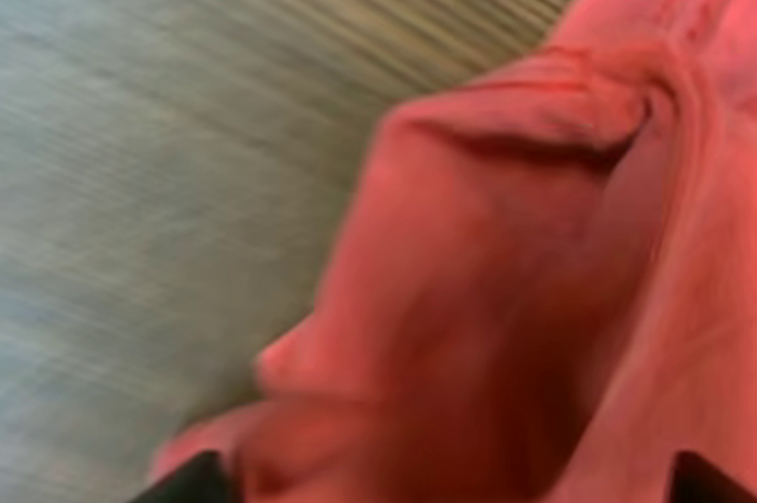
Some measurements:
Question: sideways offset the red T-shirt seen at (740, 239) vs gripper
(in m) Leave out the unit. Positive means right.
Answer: +0.055

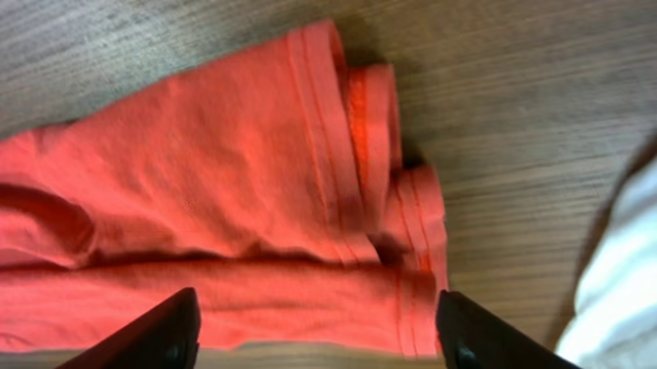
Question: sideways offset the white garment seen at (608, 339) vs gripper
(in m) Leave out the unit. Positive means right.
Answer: +0.140

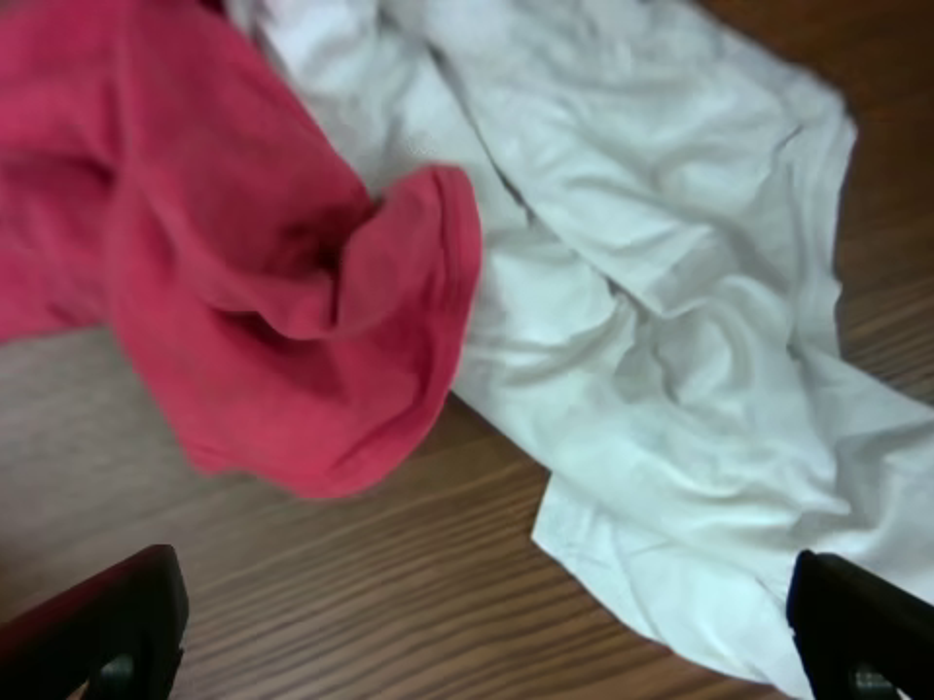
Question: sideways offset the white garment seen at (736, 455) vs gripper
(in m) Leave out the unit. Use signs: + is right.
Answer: +0.100

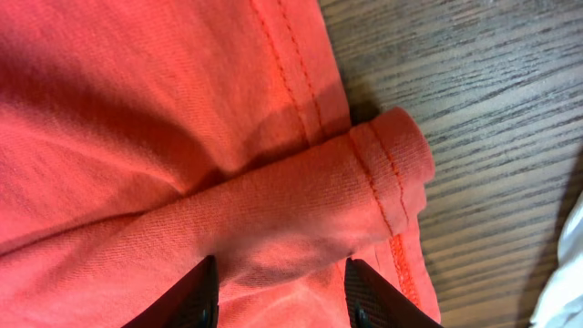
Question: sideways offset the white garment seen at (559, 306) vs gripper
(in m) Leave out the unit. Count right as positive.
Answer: +0.124

